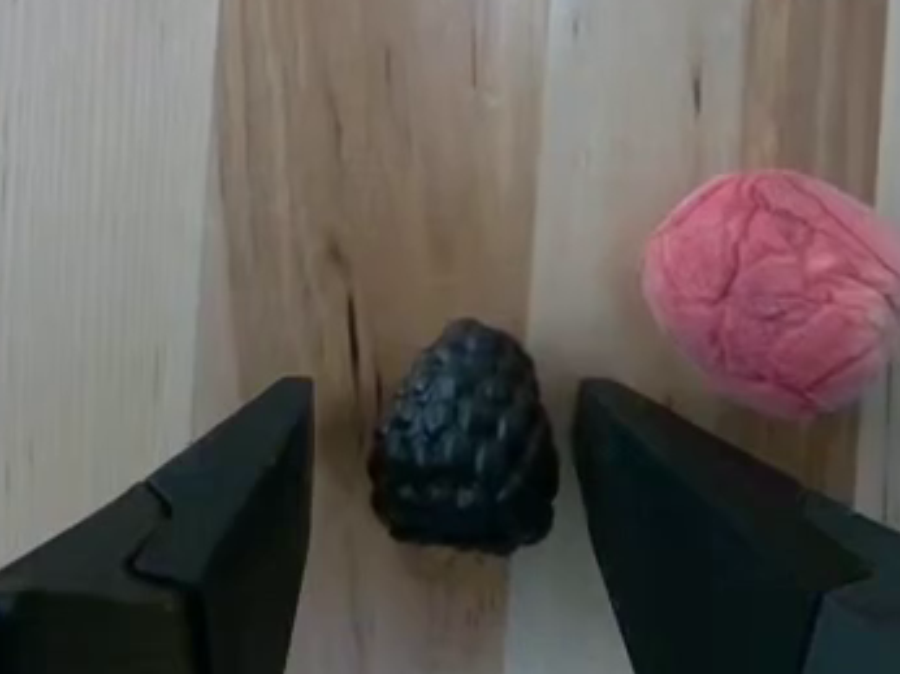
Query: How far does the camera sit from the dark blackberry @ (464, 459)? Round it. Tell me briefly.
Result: Roughly 4 inches.
